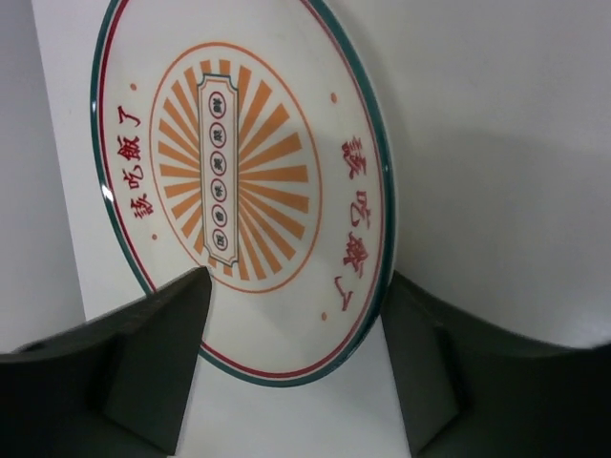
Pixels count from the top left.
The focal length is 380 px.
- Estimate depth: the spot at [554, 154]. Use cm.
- Estimated at 10.3 cm.
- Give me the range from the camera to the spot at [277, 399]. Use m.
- 0.218 m from the camera.
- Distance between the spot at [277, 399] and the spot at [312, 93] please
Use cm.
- roughly 17.1 cm
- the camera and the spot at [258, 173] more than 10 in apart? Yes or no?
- No
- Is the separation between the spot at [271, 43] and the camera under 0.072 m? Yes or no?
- No
